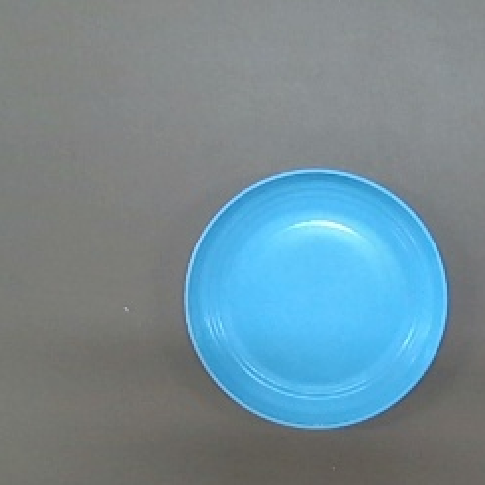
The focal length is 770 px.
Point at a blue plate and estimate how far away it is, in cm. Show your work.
Pixel: (315, 282)
Opposite edges: (187, 298), (446, 298)
Span in the image = 446 - 187 = 259 px
Actual span ≈ 19.6 cm
Distance = focal length * actual span / span in the image = 770 * 19.6 / 259 = 58.3 cm
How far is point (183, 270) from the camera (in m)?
0.60
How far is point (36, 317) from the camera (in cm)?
61.1
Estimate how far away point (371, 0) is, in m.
0.57
